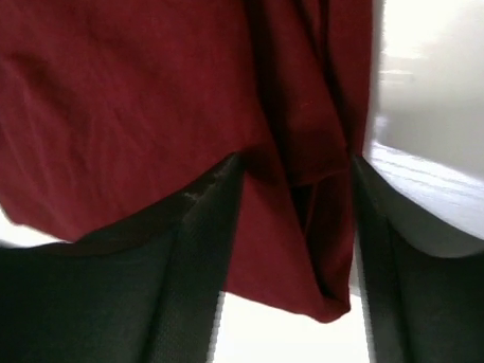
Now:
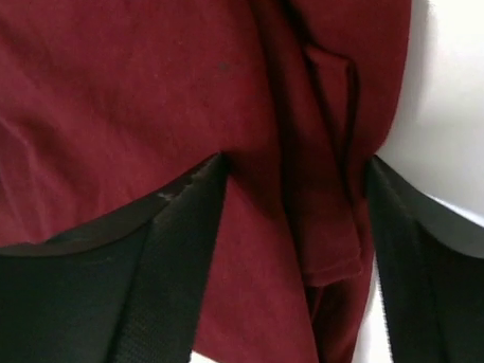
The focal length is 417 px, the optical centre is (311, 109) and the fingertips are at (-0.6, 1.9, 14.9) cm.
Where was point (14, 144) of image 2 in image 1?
[9, 83]
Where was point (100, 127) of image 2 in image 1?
[81, 48]
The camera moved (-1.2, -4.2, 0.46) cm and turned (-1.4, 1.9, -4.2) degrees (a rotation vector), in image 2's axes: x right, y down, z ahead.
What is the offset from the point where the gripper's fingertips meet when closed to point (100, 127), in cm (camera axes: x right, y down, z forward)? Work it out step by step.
In image 1: (81, 48)
Lens distortion: small
Corrected for the turn = (81, 48) rotated by (1.4, -1.9, 4.2) degrees = (67, 19)
Disparity in y = 19 - 127 = -108 px
Pixels from centre = 19 - 109 = -90 px
Depth = (focal length * move down - pixels from centre * move ahead) / disparity = (417 * (-4.2) - (-90) * 0.46) / (-108) = (-1751.4 - (-41.4)) / (-108) = -1710 / (-108) = 15.8 cm
Right of the camera = (x - centre x) * depth / focal length = (100 - 311) * 15.8 / 417 = -8.0 cm
Down from the camera = (y - centre y) * depth / focal length = (127 - 109) * 15.8 / 417 = 0.7 cm
Offset = (right, down, depth) - fingertips = (-8.0, 0.7, 15.8) - (-0.6, 1.9, 14.9) = (-7.4, -1.2, 0.9) cm
Would closing now pinch that exact spot? no
